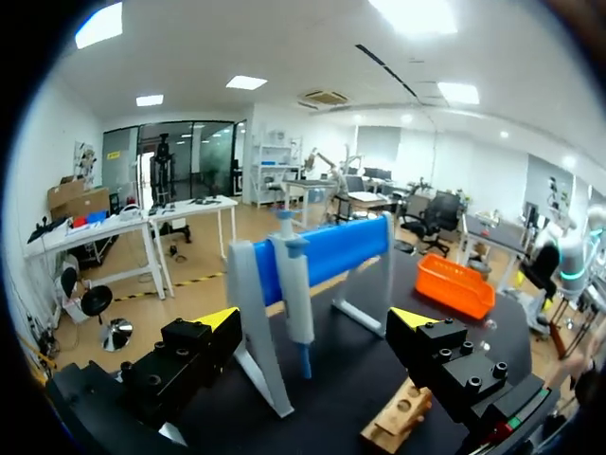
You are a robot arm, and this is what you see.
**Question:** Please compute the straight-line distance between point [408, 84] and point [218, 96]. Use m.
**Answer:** 3.7

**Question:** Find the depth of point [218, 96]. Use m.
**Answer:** 3.2

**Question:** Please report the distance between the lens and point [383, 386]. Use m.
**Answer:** 0.3

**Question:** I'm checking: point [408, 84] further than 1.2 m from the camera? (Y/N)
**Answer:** Y

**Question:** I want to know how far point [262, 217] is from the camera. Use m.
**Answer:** 3.8

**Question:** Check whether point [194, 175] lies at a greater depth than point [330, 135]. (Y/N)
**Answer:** N

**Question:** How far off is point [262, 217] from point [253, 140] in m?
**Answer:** 2.0

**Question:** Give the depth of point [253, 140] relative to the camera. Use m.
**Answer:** 4.2

